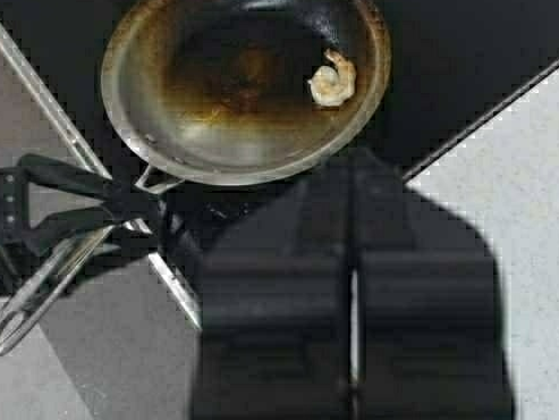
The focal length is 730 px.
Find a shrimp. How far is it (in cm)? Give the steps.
Position in the image: (331, 84)
Edge pixels: (321, 104), (346, 60)
Size in pixels = sqrt((346 - 321)^2 + (104 - 60)^2) = 51 px
Physical size ≈ 3.7 cm
Depth = focal length * physical size / size in pixels = 730 * 3.7 / 51 = 53.0 cm
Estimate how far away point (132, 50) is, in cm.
50.9
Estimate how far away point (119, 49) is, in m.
0.504
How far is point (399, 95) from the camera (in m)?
0.525
